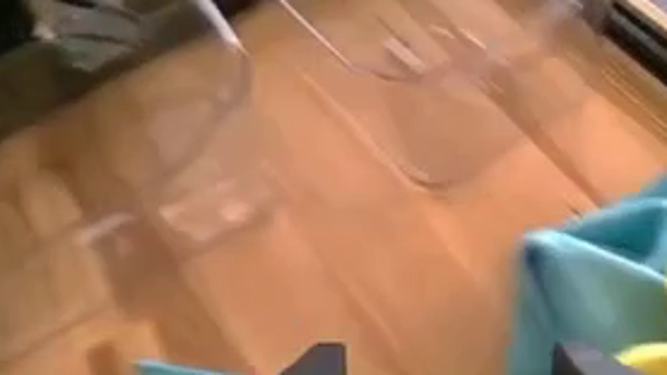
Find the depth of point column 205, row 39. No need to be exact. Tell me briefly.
The camera is 646 millimetres from point column 205, row 39.

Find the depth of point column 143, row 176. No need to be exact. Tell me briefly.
The camera is 568 millimetres from point column 143, row 176.

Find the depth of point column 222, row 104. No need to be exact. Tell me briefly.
The camera is 595 millimetres from point column 222, row 104.

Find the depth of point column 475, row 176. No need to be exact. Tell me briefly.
The camera is 499 millimetres from point column 475, row 176.

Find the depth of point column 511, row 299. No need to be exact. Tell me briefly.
The camera is 438 millimetres from point column 511, row 299.

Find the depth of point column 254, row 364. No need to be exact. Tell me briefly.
The camera is 453 millimetres from point column 254, row 364.

